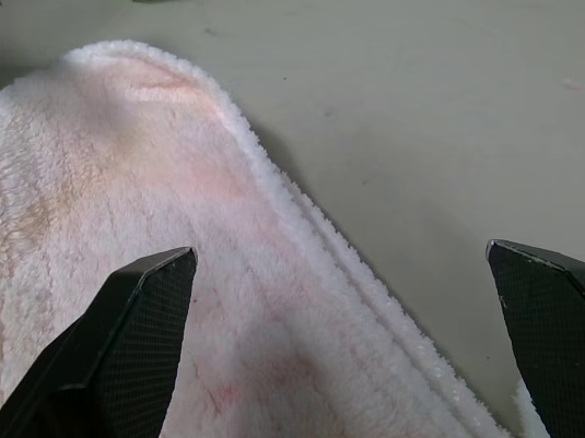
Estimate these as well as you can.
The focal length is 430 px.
Tell me which of the point at (367,189) and the point at (219,390) sits nearer to the lens.
the point at (219,390)
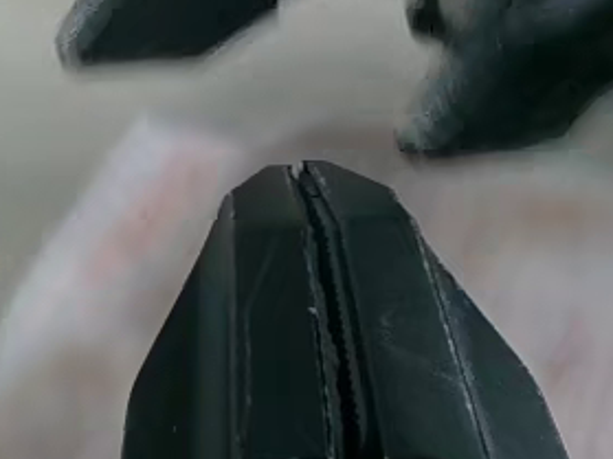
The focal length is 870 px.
Tell me which of the point at (42,295) and the point at (374,409) sits nearer to the lens.
the point at (374,409)
